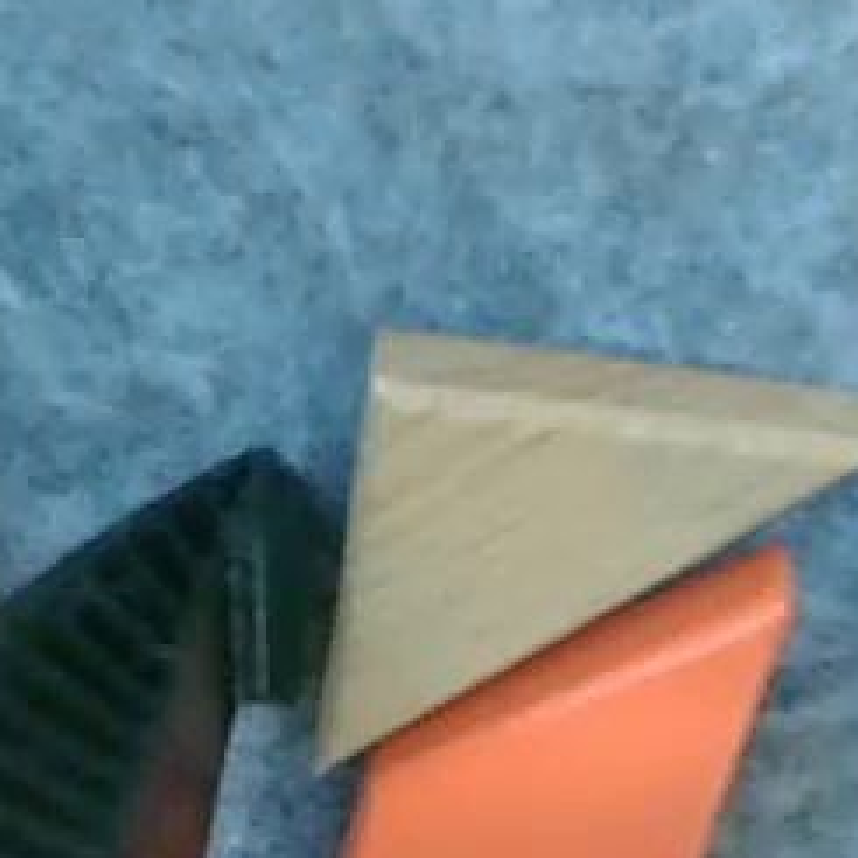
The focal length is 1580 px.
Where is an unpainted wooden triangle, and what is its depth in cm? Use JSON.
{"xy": [558, 495], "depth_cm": 10.4}
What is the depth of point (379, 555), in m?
0.11
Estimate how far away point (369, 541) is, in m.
0.11
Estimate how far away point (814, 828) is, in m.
0.12
